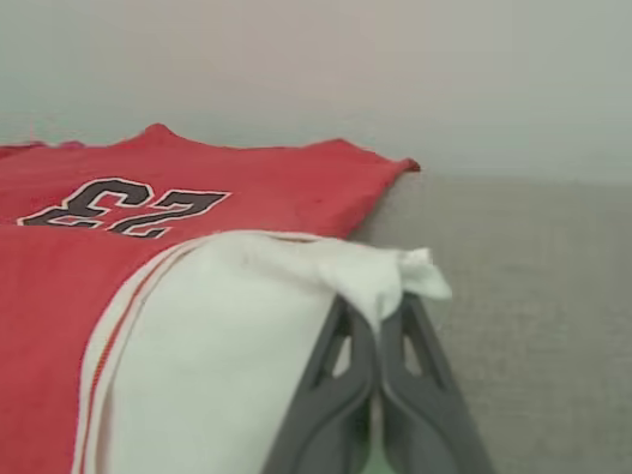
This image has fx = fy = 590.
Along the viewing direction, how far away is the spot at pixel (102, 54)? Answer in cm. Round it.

About 60cm.

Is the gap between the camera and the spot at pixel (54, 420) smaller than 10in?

Yes.

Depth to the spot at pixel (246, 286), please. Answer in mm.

Its depth is about 133mm.

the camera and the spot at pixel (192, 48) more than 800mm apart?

No.

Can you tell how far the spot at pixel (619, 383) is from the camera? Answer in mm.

About 215mm from the camera.

